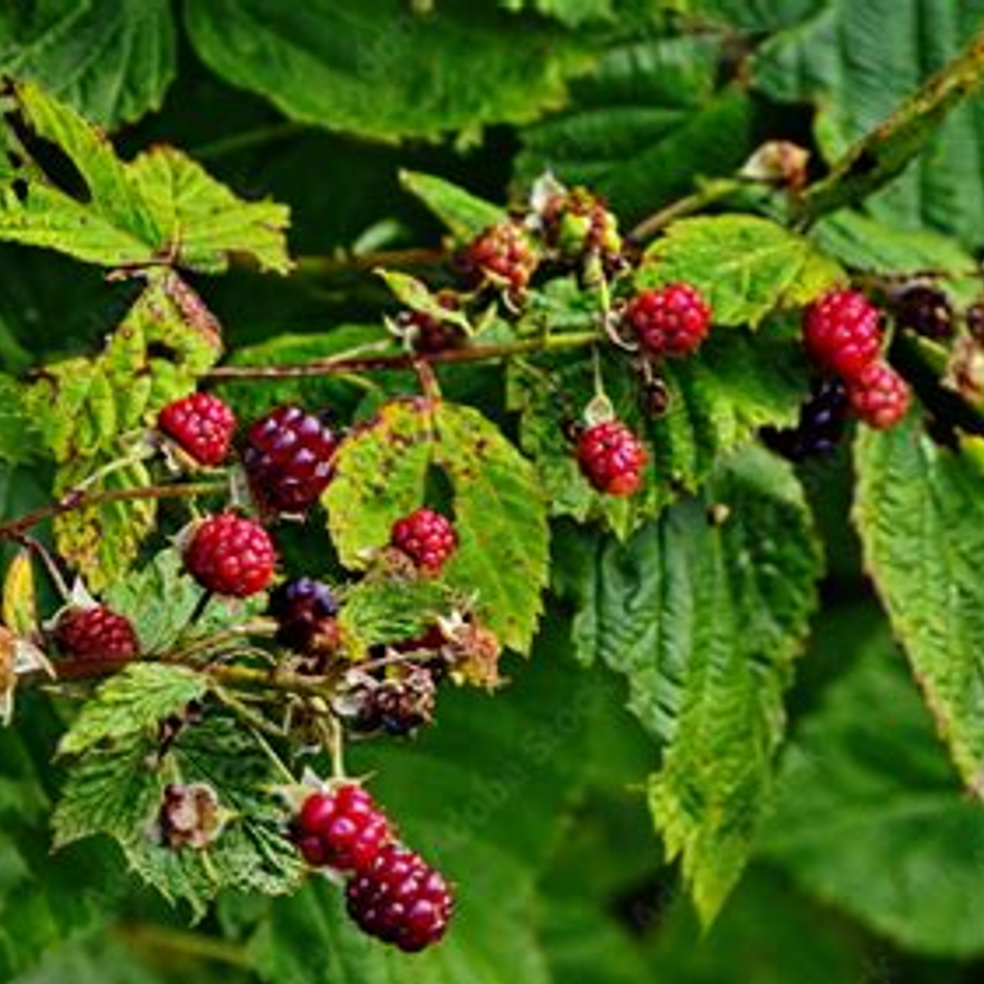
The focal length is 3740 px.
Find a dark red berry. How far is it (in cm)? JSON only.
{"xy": [400, 901], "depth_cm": 52.1}
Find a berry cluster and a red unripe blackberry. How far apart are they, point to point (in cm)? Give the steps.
Berry cluster: at (372, 866), depth ≈ 52.0 cm
Red unripe blackberry: at (288, 460), depth ≈ 54.2 cm
Gap across the image ≈ 5.9 cm
Depth gap = 54.2 - 52.0 = 2.2 cm
Total distance = √(gap across the image² + depth gap²) = √(5.9² + 2.2²) = 6.3 cm
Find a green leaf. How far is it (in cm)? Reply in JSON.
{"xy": [709, 653], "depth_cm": 62.7}
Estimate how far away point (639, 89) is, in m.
0.681
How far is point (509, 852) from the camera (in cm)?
74.4
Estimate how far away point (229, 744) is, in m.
0.525
